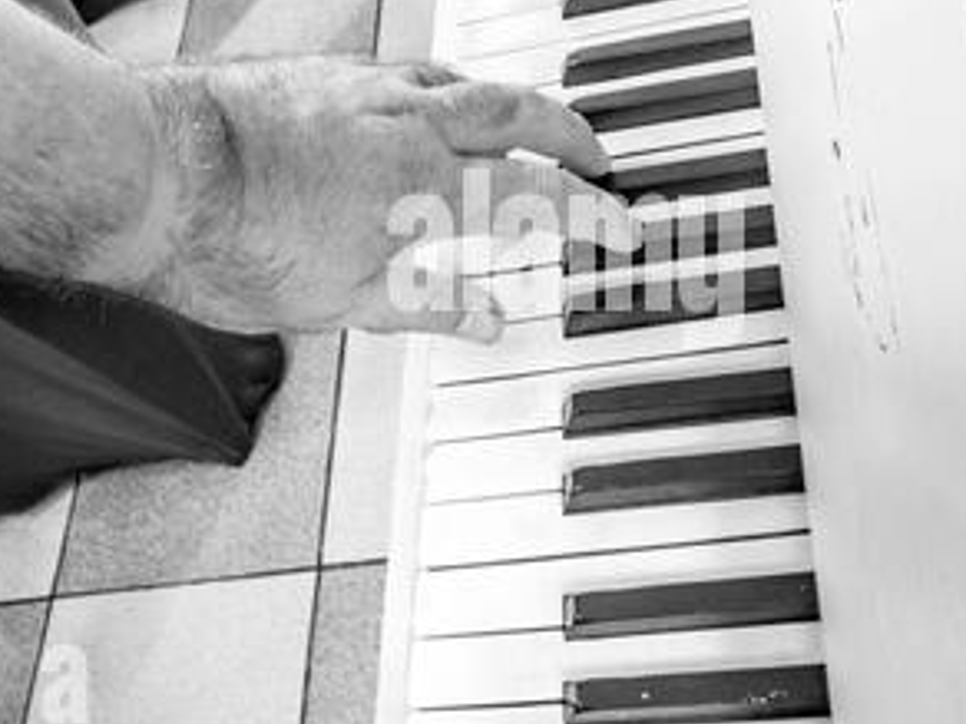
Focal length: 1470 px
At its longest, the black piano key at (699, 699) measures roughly 8.9cm.
